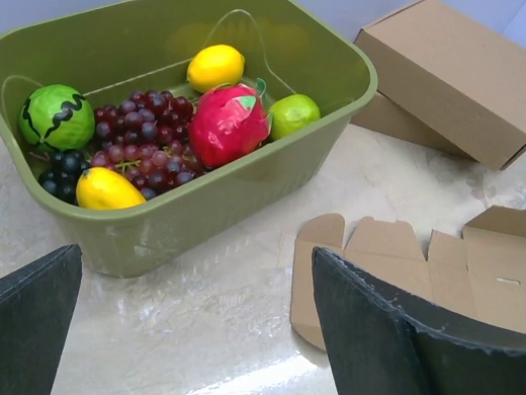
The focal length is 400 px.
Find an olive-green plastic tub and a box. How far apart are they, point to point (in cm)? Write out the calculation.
Olive-green plastic tub: pixel (116, 50), depth ≈ 49.7 cm
Box: pixel (476, 273), depth ≈ 48.3 cm
Gap across the image ≈ 52.9 cm
Depth gap = 49.7 - 48.3 = 1.4 cm
Total distance = sqrt(gap across the image^2 + depth gap^2) = sqrt(52.9^2 + 1.4^2) = 52.9 cm
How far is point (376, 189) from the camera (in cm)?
54.7
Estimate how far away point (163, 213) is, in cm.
32.3
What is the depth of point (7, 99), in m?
0.420
